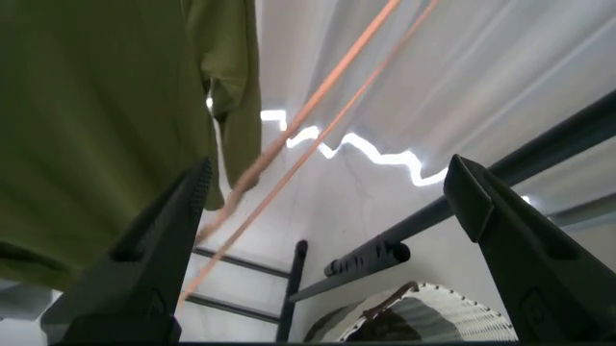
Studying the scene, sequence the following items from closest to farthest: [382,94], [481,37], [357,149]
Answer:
[481,37] → [382,94] → [357,149]

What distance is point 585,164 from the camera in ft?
3.65

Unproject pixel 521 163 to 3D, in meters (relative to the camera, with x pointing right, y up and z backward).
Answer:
(0.143, 0.006, -0.206)

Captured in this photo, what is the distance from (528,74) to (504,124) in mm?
206

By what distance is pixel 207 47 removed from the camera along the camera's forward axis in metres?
0.37

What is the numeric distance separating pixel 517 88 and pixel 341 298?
857mm

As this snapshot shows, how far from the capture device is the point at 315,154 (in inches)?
50.46

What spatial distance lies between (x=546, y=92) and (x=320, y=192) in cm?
78.0

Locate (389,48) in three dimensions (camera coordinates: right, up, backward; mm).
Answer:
(235, 349, -876)

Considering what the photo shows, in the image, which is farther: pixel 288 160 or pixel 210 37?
pixel 288 160

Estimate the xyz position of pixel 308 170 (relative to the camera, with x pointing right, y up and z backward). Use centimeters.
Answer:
(1.2, 0.9, -124.3)

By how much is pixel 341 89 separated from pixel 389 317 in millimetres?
744

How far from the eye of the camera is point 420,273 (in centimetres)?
117.1

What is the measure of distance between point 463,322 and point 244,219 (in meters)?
0.72

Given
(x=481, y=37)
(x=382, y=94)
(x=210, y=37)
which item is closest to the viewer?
(x=210, y=37)

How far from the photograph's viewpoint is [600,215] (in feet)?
3.42

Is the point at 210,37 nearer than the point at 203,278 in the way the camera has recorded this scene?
Yes

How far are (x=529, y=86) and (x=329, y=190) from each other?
2.366 feet

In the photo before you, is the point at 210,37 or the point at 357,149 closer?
the point at 210,37

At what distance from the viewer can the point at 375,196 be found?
1.27 meters

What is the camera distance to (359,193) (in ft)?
4.12

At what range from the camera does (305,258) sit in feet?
3.59

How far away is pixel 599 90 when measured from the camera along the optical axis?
2.814 ft
